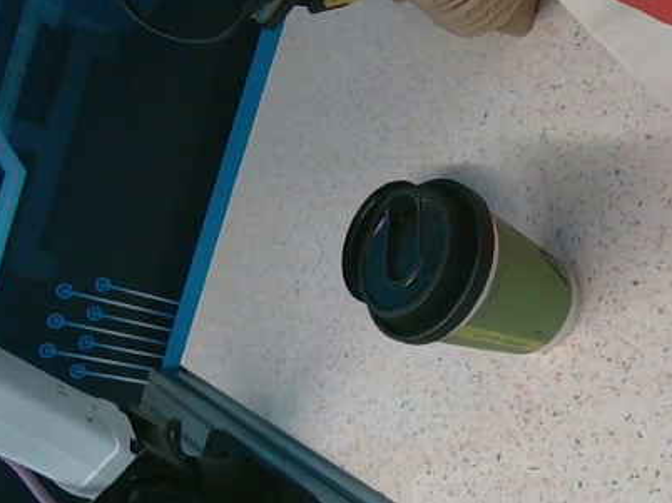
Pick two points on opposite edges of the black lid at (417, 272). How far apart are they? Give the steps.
Actual size ≈ 8.1 cm
Edges: (417, 186), (417, 343)
Size in pixels = 343 − 186 = 157 px
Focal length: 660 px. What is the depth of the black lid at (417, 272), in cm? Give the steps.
Depth = focal length × actual size ÷ size in pixels = 660 × 8.1 ÷ 157 = 34.1 cm
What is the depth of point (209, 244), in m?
0.83
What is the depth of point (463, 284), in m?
0.32
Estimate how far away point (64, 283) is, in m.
0.76
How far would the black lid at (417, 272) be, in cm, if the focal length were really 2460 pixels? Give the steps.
Depth = focal length × actual size ÷ size in pixels = 2460 × 8.1 ÷ 157 = 126.9 cm
